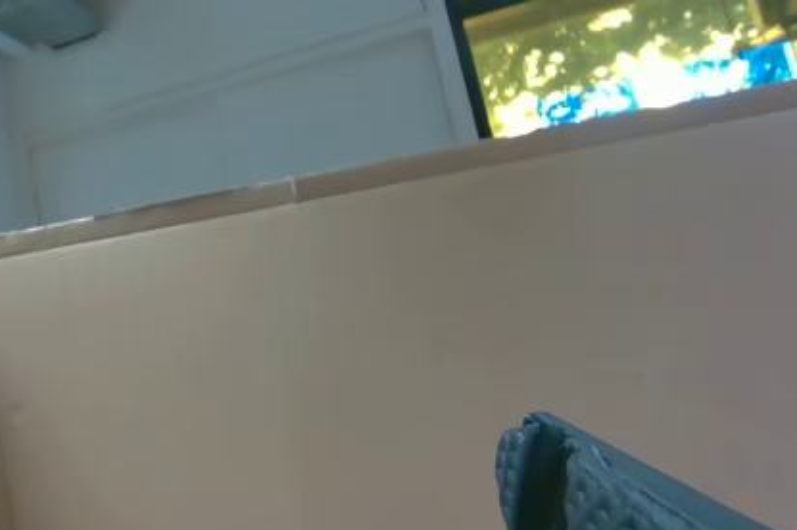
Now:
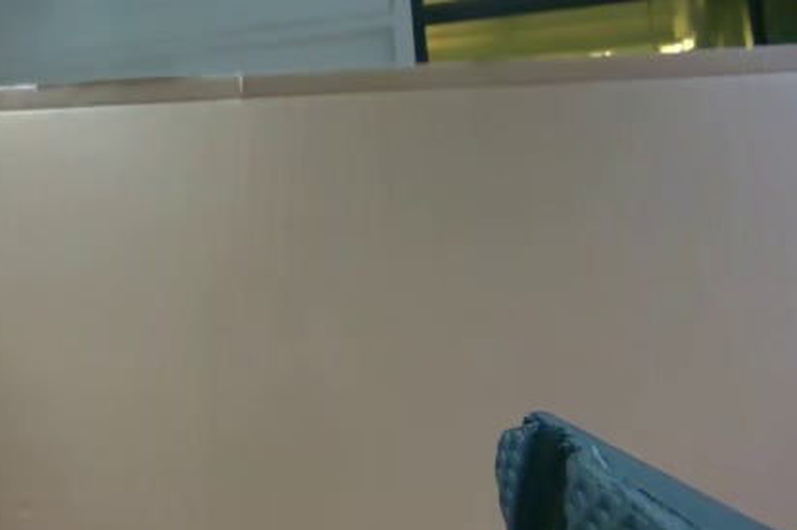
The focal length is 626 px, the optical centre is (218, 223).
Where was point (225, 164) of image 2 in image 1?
[291, 272]
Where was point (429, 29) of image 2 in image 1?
[468, 23]
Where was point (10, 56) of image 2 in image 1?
[55, 120]
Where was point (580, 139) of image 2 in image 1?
[665, 197]
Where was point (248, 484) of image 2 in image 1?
out of view
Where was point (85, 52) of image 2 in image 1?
[125, 105]
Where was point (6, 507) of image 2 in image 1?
out of view
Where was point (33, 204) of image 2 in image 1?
[108, 335]
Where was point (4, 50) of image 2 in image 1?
[48, 116]
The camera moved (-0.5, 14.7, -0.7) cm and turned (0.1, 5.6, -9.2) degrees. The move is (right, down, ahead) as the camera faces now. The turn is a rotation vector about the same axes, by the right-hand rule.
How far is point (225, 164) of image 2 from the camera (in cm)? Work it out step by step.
Same point in image 1: (291, 272)
Lens distortion: small
Corrected for the turn = (291, 272) rotated by (-0.1, -5.6, 9.2) degrees = (221, 279)
Parallax in y = 279 - 164 = 115 px
Pixels from centre = 279 - 223 = 56 px
Depth = (focal length * move down - pixels from centre * move ahead) / parallax = (626 * 14.7 - 56 * (-0.7)) / 115 = (9202.2 - (-39.2)) / 115 = 9241.4 / 115 = 80.4 cm
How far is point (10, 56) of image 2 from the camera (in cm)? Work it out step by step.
Same point in image 1: (55, 120)
Lens distortion: small
Corrected for the turn = (55, 120) rotated by (-0.1, -5.6, 9.2) degrees = (7, 88)
Parallax in y = 88 - 56 = 32 px
Pixels from centre = 88 - 223 = -135 px
Depth = (focal length * move down - pixels from centre * move ahead) / parallax = (626 * 14.7 - (-135) * (-0.7)) / 32 = (9202.2 - 94.5) / 32 = 9107.7 / 32 = 284.6 cm
